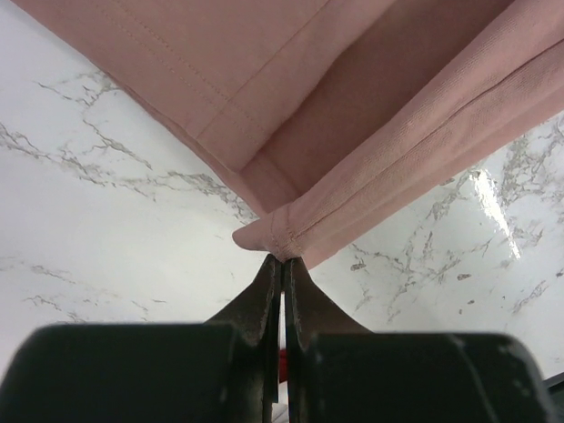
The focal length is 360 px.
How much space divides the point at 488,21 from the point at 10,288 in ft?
0.989

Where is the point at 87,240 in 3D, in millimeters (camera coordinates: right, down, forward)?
(-114, 17, 209)

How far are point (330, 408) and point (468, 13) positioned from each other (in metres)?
0.183

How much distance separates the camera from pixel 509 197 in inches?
8.85

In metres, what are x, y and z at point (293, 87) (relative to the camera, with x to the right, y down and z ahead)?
(0.005, -0.057, 0.166)

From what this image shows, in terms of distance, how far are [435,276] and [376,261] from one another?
5.1cm

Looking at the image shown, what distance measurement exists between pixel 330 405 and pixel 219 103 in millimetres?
157

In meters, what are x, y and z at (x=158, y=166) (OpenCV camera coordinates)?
(-0.065, -0.023, 0.188)

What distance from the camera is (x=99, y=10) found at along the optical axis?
0.479 ft

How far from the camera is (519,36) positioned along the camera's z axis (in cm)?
14.3

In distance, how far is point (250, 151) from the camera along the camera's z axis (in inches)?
7.02

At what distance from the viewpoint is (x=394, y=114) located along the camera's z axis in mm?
172

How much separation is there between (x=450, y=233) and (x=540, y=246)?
3.01 inches

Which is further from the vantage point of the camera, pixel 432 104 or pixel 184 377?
pixel 432 104

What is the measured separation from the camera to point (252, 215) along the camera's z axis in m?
0.211

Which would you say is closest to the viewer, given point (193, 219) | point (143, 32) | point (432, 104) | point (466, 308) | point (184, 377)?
point (184, 377)

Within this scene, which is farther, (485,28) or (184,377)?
(485,28)

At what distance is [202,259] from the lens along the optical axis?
8.90 inches

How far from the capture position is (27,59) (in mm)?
154

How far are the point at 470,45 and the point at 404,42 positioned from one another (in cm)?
2.8

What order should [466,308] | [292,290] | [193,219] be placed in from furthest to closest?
[466,308]
[193,219]
[292,290]

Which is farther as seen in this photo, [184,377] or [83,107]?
[83,107]

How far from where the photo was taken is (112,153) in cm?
18.1
